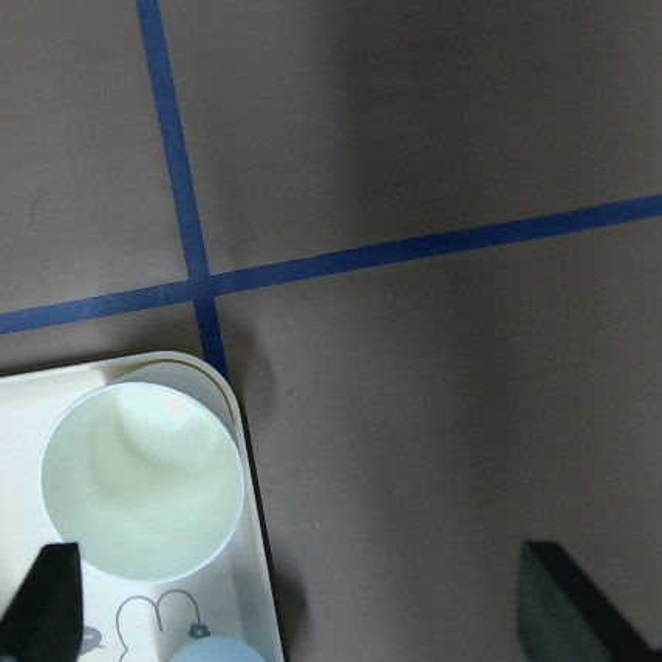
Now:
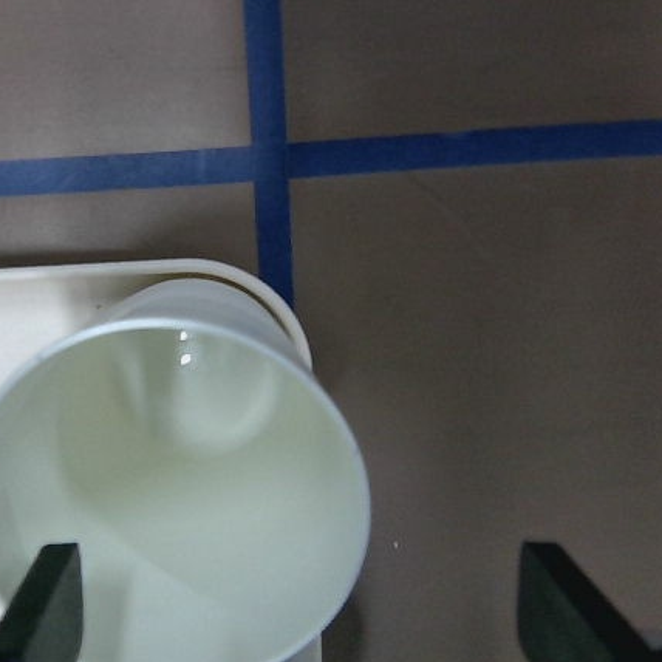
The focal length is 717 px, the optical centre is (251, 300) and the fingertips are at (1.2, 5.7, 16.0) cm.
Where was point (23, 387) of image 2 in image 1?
[62, 431]
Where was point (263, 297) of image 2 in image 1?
[205, 370]
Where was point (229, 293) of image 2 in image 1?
[184, 369]
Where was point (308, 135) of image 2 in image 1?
[222, 269]
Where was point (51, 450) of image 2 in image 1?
[83, 471]
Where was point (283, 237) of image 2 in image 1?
[215, 332]
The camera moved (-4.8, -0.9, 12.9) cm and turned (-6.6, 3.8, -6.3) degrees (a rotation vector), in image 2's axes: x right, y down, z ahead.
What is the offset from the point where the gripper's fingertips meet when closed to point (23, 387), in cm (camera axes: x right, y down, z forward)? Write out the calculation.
Match in image 1: (62, 431)
Lens distortion: small
Without the rotation = (62, 431) rotated by (6.6, -3.8, 6.3) degrees = (4, 325)
Shift in y = 325 - 387 = -62 px
Pixels from centre = 325 - 300 = 25 px
Depth = (focal length * move down - pixels from centre * move ahead) / shift = (717 * (-0.9) - 25 * 12.9) / (-62) = (-645.3 - 322.5) / (-62) = -967.8 / (-62) = 15.6 cm
Right of the camera = (x - centre x) * depth / focal length = (23 - 251) * 15.6 / 717 = -5.0 cm
Down from the camera = (y - centre y) * depth / focal length = (387 - 300) * 15.6 / 717 = 1.9 cm
Offset = (right, down, depth) - fingertips = (-5.0, 1.9, 15.6) - (1.2, 5.7, 16.0) = (-6.2, -3.8, -0.4) cm
Would the fingertips close on that exact spot? no
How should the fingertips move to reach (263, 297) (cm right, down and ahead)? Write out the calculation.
Match in image 1: (205, 370)
Lens distortion: small
Without the rotation = (205, 370) rotated by (6.6, -3.8, 6.3) degrees = (154, 279)
Shift in x = 154 - 263 = -109 px
Pixels from centre = 154 - 251 = -97 px
Depth = (focal length * move right - pixels from centre * move ahead) / shift = (717 * (-4.8) - (-97) * 12.9) / (-109) = (-3441.6 - (-1251.3)) / (-109) = -2190.3 / (-109) = 20.1 cm
Right of the camera = (x - centre x) * depth / focal length = (263 - 251) * 20.1 / 717 = 0.3 cm
Down from the camera = (y - centre y) * depth / focal length = (297 - 300) * 20.1 / 717 = -0.1 cm
Offset = (right, down, depth) - fingertips = (0.3, -0.1, 20.1) - (1.2, 5.7, 16.0) = (-0.9, -5.8, 4.1) cm
Would the fingertips close on that exact spot? no
